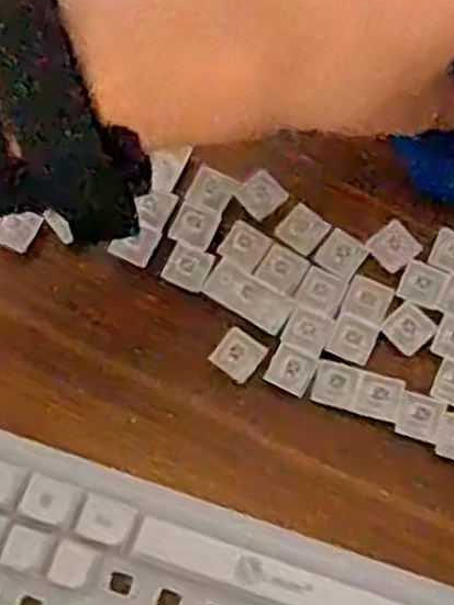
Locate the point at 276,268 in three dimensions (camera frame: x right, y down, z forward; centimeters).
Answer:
(2.1, -1.4, 35.9)

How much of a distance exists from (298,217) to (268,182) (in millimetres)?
20

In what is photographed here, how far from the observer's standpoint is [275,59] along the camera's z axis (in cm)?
26.1

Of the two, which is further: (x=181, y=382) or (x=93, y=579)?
(x=181, y=382)

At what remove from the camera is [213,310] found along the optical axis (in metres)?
0.356

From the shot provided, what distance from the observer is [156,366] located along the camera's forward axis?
0.357 metres

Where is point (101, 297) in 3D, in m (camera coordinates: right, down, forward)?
(-0.053, -0.002, 0.366)

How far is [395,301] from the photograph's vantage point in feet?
1.158

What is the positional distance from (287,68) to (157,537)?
17.6 centimetres

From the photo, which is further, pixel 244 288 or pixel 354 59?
pixel 244 288

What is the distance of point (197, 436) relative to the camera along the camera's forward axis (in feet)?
1.143

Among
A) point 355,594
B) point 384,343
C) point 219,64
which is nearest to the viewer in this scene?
point 219,64

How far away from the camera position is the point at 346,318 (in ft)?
1.152

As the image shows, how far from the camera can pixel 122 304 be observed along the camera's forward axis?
364 mm

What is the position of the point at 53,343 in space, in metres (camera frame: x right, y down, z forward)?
(-0.074, 0.017, 0.367)

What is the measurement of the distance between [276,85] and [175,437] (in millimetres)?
152

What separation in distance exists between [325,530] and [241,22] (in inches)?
7.57

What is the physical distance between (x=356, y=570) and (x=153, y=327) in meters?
0.127

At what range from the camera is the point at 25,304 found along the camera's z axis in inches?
14.58

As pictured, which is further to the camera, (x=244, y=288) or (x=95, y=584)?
(x=244, y=288)

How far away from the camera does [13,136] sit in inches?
9.77

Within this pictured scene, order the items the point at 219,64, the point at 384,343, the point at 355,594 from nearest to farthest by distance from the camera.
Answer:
the point at 219,64 < the point at 355,594 < the point at 384,343

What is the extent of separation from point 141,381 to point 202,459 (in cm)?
4.2
